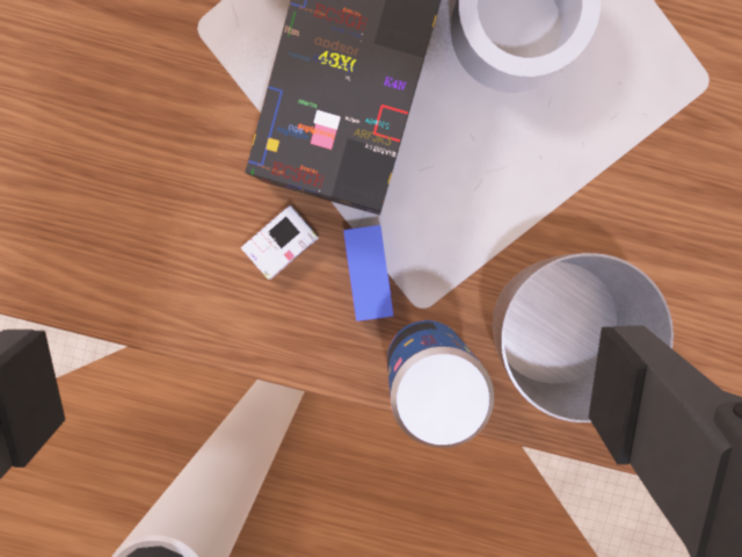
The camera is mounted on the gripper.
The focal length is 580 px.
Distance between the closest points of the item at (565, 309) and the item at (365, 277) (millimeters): 79
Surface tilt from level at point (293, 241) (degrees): 0
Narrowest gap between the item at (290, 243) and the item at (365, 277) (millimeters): 22
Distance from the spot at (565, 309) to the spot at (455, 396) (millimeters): 163
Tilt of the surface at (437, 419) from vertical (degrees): 90
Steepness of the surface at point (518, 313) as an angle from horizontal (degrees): 0
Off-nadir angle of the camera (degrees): 4
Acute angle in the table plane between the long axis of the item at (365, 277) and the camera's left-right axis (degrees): 82
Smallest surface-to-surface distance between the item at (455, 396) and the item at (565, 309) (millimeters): 17
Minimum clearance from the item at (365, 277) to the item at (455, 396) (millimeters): 15
